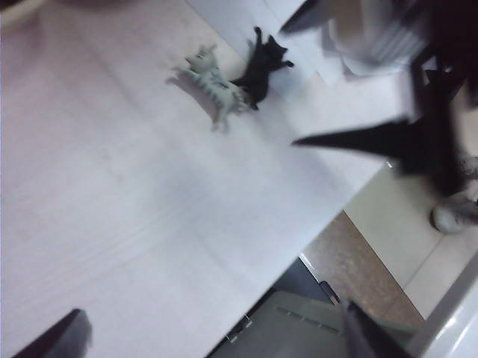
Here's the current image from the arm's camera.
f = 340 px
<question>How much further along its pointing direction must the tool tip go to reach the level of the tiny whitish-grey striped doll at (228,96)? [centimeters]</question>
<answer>19.5 cm.</answer>
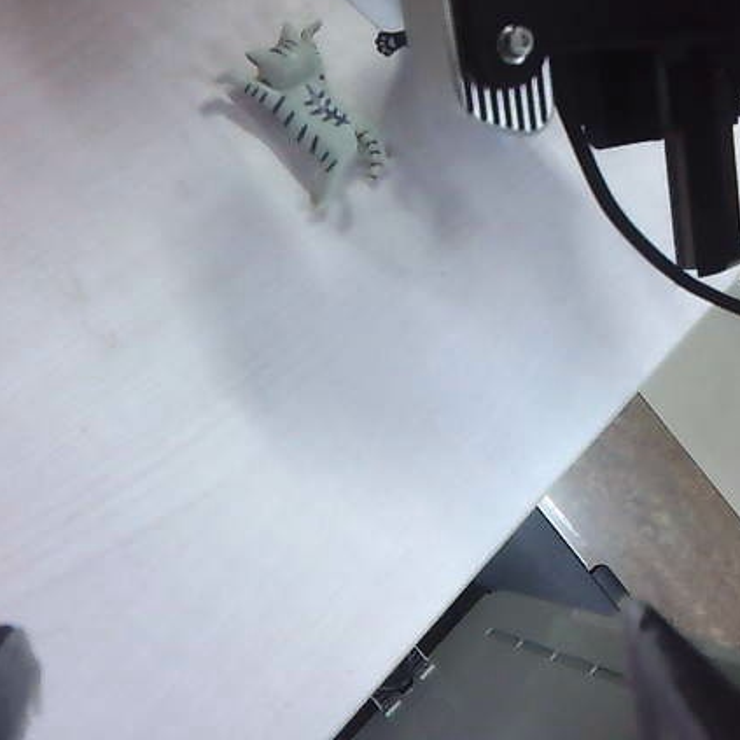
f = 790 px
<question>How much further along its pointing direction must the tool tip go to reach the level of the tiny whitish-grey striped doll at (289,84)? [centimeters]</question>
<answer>19.5 cm.</answer>
